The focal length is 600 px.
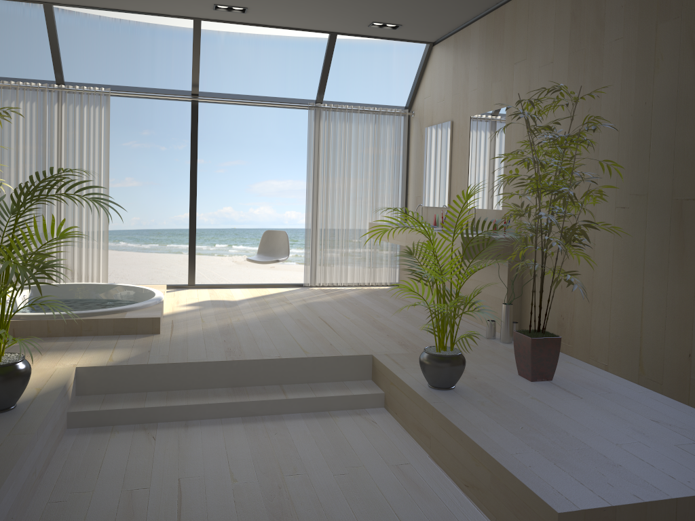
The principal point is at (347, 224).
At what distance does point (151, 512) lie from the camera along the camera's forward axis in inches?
96.6

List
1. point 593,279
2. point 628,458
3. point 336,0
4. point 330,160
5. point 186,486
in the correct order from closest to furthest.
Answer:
point 628,458
point 186,486
point 593,279
point 336,0
point 330,160

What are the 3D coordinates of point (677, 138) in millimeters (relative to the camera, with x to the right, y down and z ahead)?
(1801, -471, 3276)

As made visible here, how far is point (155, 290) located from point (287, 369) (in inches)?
83.7

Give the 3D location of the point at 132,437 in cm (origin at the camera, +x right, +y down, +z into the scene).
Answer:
(-115, 113, 320)

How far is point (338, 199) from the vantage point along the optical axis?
6884 mm

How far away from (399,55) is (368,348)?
45.9 feet

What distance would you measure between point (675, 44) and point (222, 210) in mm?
14444

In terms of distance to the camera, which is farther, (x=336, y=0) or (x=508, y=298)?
(x=336, y=0)

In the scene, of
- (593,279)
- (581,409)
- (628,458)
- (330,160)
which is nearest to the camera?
(628,458)

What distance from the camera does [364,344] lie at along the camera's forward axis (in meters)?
4.29

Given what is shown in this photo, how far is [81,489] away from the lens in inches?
103

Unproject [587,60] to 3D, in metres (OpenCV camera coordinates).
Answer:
(1.61, -1.10, 4.02)

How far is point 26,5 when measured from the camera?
47.2 feet

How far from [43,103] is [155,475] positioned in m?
4.59

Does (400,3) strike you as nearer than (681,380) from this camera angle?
No

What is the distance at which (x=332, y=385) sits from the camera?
3881 mm

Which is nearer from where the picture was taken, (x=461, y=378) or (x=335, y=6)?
(x=461, y=378)

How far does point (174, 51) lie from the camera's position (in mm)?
16183

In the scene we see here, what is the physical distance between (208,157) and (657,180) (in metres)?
14.4

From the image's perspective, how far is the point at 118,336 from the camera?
4.31 metres

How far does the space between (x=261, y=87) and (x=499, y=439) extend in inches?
600

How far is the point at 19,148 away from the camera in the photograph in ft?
19.6
